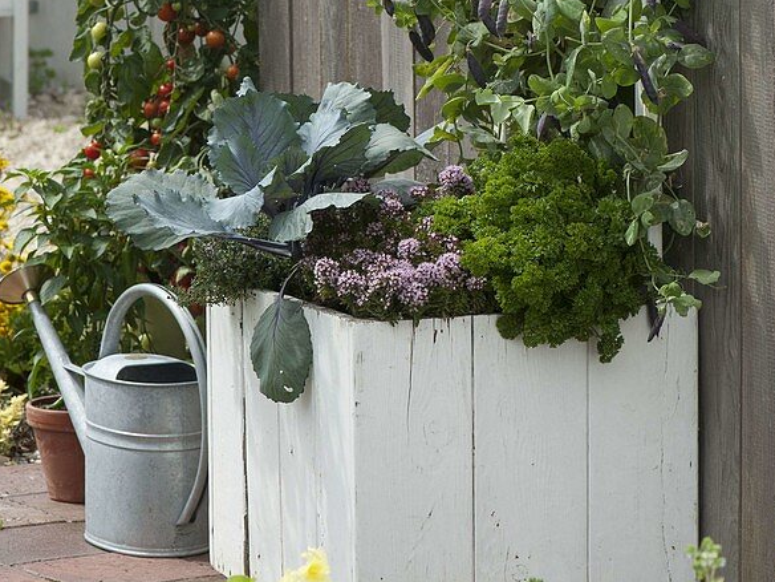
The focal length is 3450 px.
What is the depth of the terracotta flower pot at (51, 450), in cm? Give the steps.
Endpoints: (45, 396), (76, 505)
Actual size ≈ 22.5 cm
Size in pixels = √((76 − 45)² + (505 − 396)²) = 113 px
Distance from the camera = focal length × actual size / size in pixels = 3450 × 22.5 / 113 = 686.9 cm
